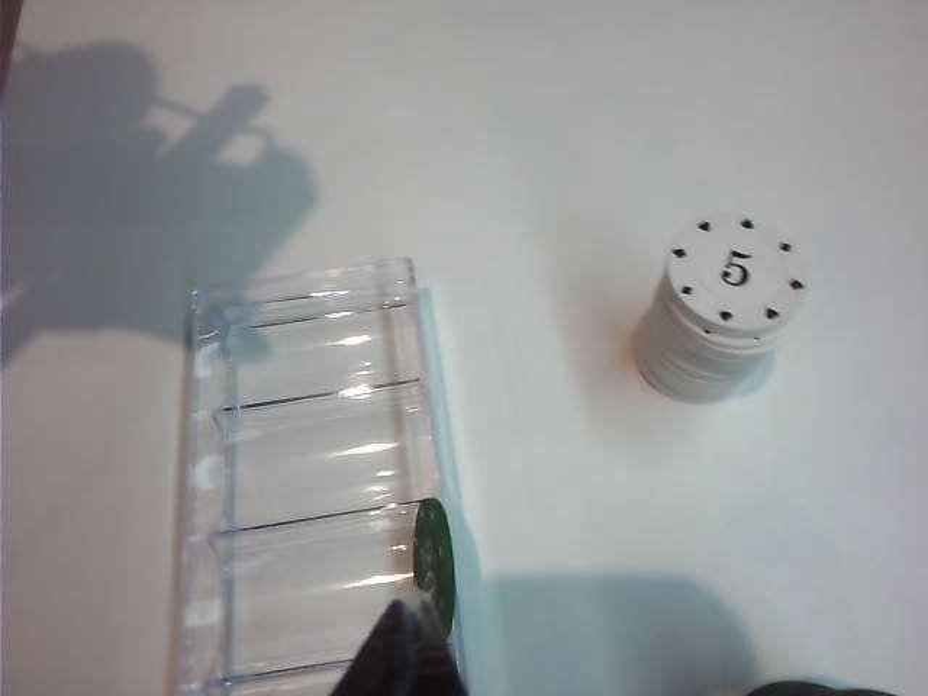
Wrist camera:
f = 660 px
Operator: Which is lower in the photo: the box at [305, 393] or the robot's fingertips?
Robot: The robot's fingertips.
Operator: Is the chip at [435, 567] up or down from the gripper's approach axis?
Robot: Down.
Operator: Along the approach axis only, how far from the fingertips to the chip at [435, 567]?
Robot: About 5.7 centimetres.
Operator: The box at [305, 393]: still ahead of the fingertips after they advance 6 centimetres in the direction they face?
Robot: Yes.
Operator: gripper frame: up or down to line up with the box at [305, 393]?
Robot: Down.
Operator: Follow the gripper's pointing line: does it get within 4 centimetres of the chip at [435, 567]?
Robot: No.
